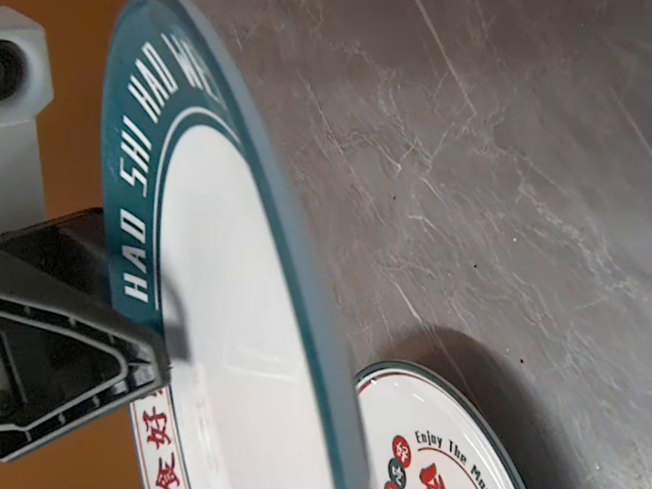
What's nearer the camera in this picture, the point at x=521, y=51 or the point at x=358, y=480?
The point at x=358, y=480.
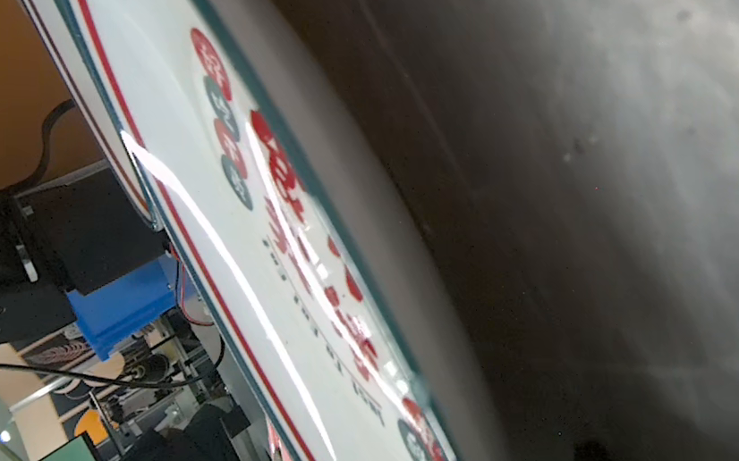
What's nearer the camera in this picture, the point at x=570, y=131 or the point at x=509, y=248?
The point at x=570, y=131.
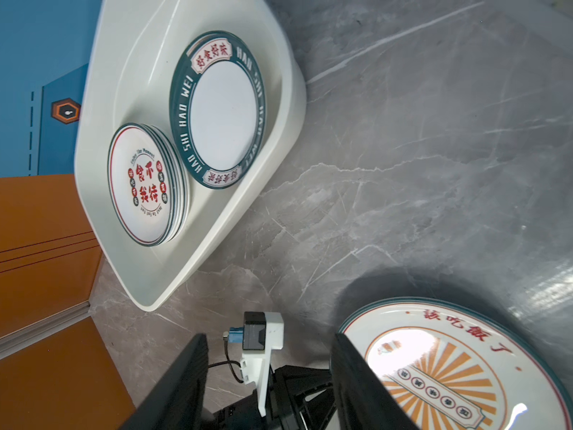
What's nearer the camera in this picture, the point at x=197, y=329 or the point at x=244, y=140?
The point at x=244, y=140.
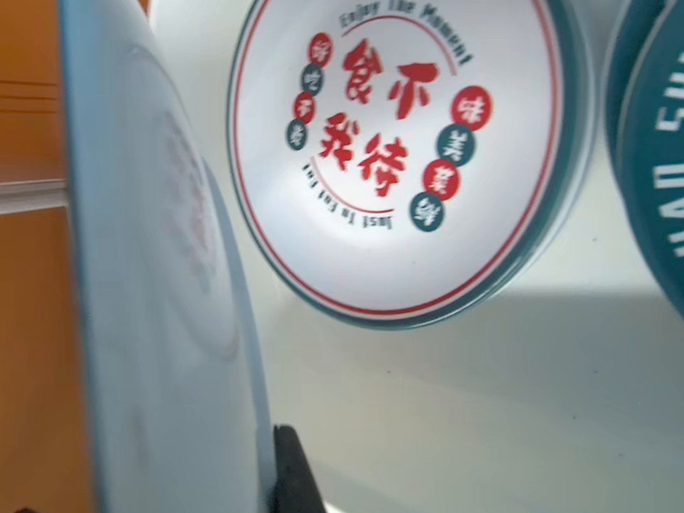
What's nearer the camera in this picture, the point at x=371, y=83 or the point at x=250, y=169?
The point at x=371, y=83.
